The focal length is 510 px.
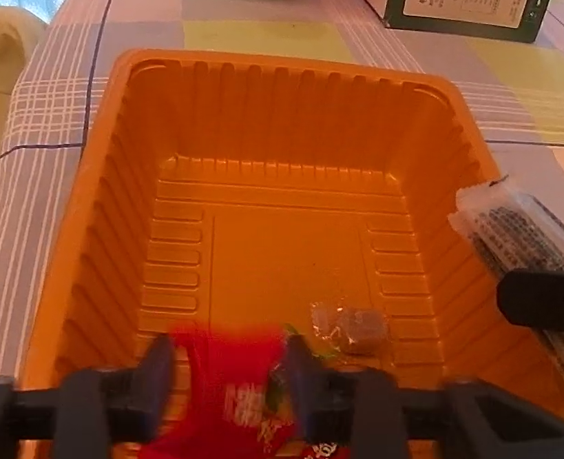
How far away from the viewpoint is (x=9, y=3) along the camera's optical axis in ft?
3.093

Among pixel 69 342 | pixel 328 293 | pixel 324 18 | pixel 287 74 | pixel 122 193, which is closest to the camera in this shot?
pixel 69 342

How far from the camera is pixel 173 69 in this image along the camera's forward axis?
0.952 feet

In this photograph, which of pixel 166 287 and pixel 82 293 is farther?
pixel 166 287

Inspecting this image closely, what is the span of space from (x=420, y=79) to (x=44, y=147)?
0.253 meters

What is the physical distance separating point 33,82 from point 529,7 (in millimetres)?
515

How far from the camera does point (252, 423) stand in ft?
0.464

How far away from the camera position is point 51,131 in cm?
33.0

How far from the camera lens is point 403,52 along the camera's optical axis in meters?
0.461

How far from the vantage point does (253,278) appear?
0.276m

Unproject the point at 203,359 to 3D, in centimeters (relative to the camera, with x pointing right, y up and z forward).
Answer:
(-2.2, -3.7, 14.3)

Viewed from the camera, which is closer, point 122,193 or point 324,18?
point 122,193

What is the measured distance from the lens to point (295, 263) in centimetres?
28.6

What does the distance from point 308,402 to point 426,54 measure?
441mm

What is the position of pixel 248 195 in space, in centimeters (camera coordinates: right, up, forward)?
(-2.0, 2.1, 31.4)

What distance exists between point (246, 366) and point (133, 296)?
0.119 m

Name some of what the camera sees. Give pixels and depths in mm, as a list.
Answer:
- ribbed tray (122, 227): 239 mm
- red snack packet (225, 406): 140 mm

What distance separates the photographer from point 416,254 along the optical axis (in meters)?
0.303
